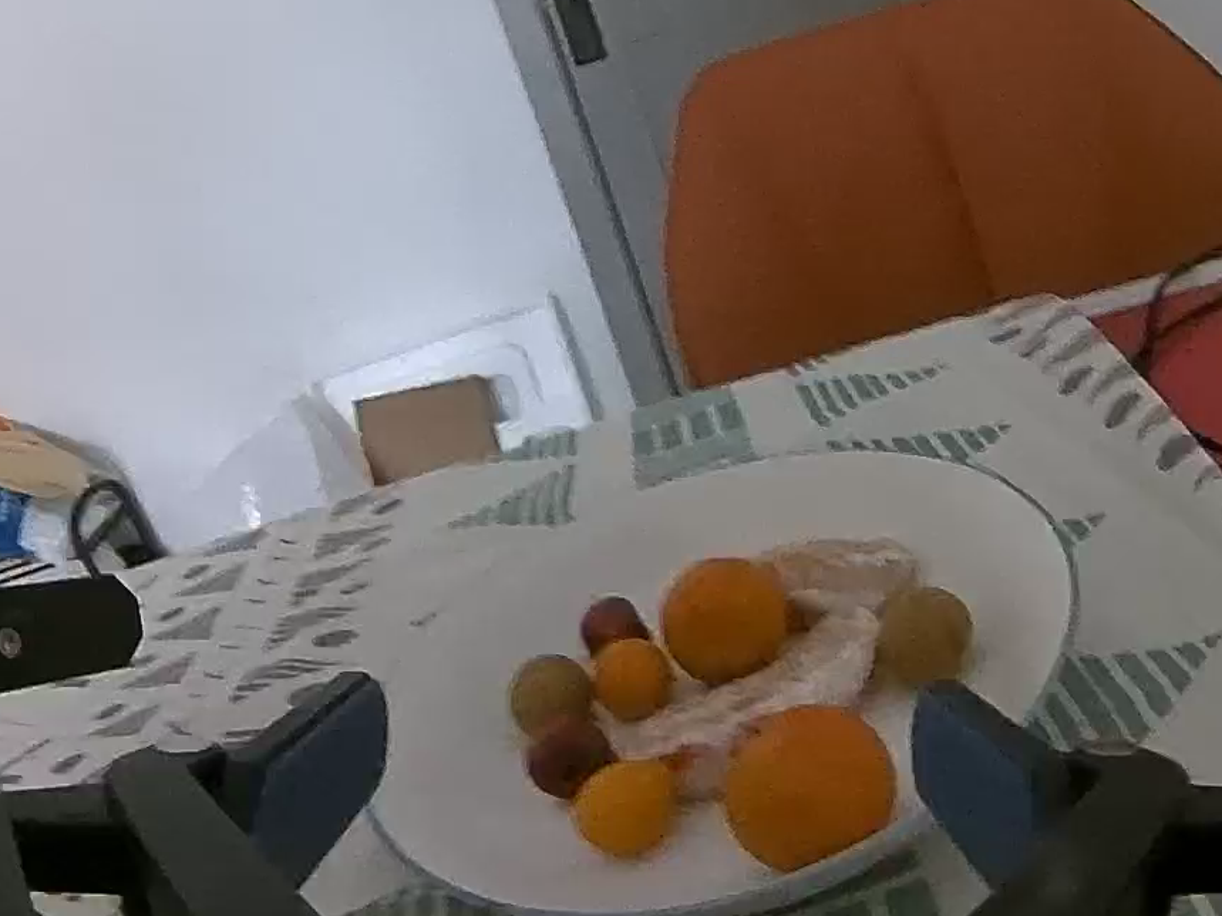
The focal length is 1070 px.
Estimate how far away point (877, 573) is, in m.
0.324
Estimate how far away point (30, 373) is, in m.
1.863
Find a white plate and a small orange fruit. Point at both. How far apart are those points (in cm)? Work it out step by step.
White plate: at (458, 804), depth ~ 28.5 cm
Small orange fruit: at (625, 811), depth ~ 26.3 cm
Difference across the image ~ 4.8 cm
Depth difference = 28.5 - 26.3 = 2.2 cm
Total distance = sqrt(difference across the image**2 + depth difference**2) = sqrt(4.8**2 + 2.2**2) = 5.3 cm
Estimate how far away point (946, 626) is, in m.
0.283
